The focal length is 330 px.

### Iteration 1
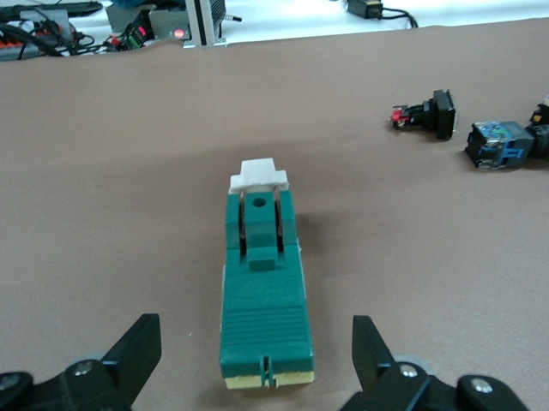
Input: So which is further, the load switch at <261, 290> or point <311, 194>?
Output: Point <311, 194>
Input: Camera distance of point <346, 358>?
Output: 0.176 metres
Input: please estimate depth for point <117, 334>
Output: 0.192 metres
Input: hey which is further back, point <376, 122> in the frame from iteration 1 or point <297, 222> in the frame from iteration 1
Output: Point <376, 122> in the frame from iteration 1

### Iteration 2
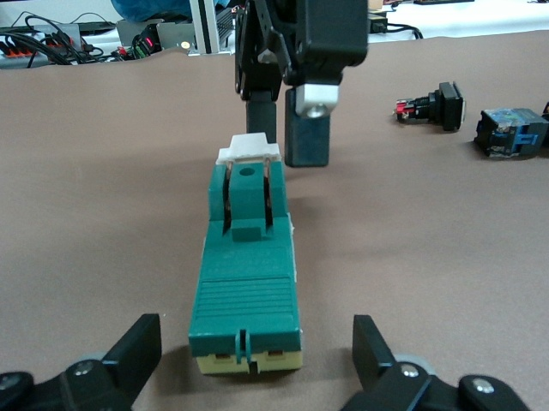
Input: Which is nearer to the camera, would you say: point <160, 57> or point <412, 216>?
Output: Point <412, 216>

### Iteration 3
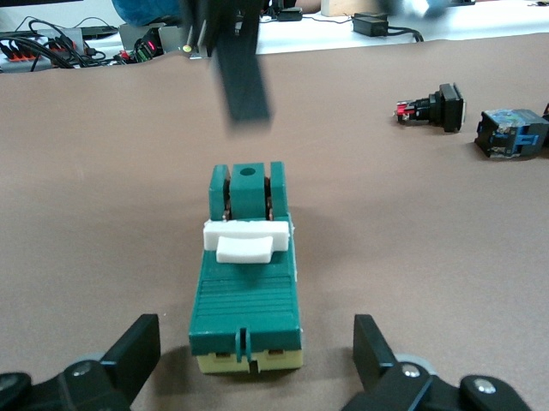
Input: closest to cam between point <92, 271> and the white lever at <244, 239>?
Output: The white lever at <244, 239>
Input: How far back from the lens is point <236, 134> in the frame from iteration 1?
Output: 0.368 metres
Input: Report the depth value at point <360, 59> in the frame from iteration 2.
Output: 0.152 metres

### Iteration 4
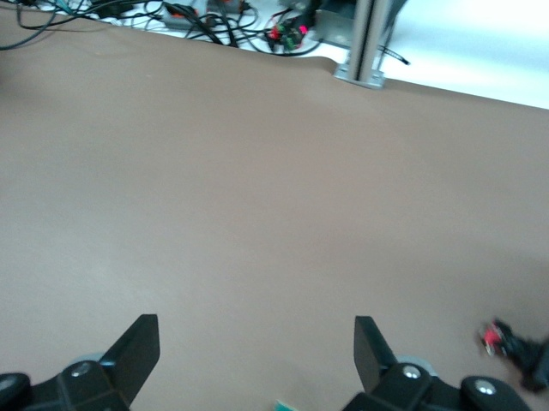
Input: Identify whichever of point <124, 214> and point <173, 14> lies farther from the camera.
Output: Point <173, 14>
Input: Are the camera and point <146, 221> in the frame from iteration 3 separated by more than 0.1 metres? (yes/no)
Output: Yes
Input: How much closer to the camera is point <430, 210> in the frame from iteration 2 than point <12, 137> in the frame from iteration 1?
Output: 0.157 metres
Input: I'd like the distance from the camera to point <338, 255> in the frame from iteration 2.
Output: 0.196 metres
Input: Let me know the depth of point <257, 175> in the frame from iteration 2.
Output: 0.182 metres
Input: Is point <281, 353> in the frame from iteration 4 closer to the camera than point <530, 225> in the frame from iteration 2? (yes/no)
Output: No
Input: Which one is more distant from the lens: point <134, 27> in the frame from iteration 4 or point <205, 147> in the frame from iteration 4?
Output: Point <134, 27> in the frame from iteration 4
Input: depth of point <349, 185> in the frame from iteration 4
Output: 0.451 metres
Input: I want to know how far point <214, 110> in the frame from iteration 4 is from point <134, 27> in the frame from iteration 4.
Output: 0.336 metres
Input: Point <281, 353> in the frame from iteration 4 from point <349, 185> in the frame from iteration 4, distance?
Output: 0.233 metres
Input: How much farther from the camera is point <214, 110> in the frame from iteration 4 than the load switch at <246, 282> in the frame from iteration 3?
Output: 0.396 metres
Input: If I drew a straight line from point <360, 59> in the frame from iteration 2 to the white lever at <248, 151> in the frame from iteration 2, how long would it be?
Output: 0.083 metres
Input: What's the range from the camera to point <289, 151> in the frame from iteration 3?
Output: 0.307 metres
